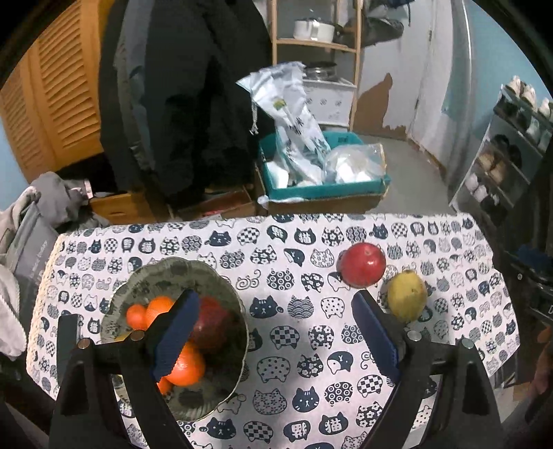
Prompt: Is the separation between the spot at pixel [268, 76] and the camera under 1000 mm?
Response: Yes.

Prompt: depth check: the dark red fruit @ [211, 325] vs the red apple @ [362, 264], which is farther
Response: red apple

Prompt: What depth would a depth sensor at the camera report for the spot at pixel [251, 136]? (Unit: mm) No need to be exact. Leave out the unit.
Response: 549

Prompt: the patterned bowl @ [145, 283] further from lens than the cat-print cloth @ [294, 345]
Response: Yes.

Prompt: What's the spatial distance between the patterned bowl @ [145, 283] and the yellow-green pear @ [407, 295]? (Unit: mm) No need to be exact. Leave out the unit.
Response: 435

Prompt: camera to the yellow-green pear @ [407, 295] distance pls
(Unit: mm) No need to be exact. Leave out the unit.
Response: 260

